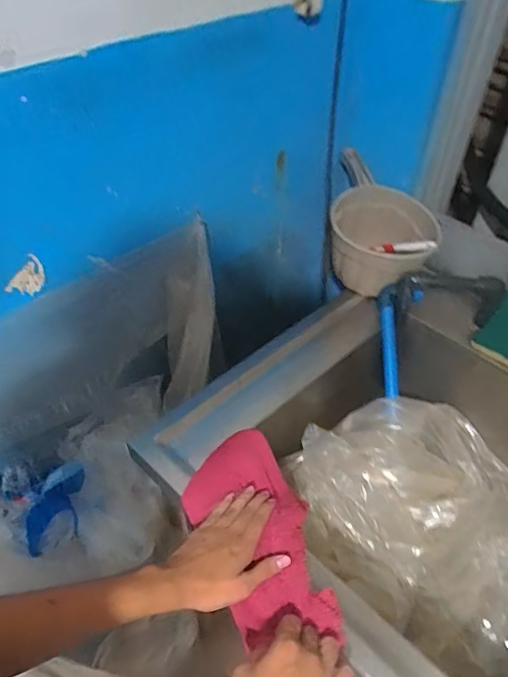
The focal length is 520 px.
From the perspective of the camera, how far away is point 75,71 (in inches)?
24.07

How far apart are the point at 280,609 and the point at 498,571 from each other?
51.6cm

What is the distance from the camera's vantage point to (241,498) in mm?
600

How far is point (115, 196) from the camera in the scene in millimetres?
705

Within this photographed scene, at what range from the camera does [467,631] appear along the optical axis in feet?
2.462

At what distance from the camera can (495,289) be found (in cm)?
77.3

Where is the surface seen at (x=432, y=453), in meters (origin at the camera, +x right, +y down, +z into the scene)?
(0.284, 0.193, 0.797)

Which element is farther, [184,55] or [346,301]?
[346,301]

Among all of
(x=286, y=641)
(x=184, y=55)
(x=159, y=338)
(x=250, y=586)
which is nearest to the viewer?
(x=286, y=641)

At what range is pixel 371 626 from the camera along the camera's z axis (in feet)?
1.700

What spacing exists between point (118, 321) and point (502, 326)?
1.878ft

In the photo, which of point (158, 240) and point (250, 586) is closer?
point (250, 586)

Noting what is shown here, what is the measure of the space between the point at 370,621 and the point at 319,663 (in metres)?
0.118

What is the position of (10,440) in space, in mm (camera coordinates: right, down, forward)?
(-349, 157, 734)

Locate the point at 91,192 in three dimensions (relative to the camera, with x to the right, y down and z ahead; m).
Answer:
(-0.201, -0.169, 0.684)

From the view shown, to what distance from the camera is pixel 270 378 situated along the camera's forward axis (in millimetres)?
767

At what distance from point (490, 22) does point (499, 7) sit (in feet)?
0.064

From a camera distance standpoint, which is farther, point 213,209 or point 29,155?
point 213,209

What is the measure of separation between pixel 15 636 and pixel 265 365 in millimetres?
479

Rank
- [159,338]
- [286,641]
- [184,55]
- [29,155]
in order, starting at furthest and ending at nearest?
1. [159,338]
2. [184,55]
3. [29,155]
4. [286,641]

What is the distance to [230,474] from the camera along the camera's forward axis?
645 millimetres

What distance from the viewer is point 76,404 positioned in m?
0.776

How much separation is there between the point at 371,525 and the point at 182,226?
51.5cm
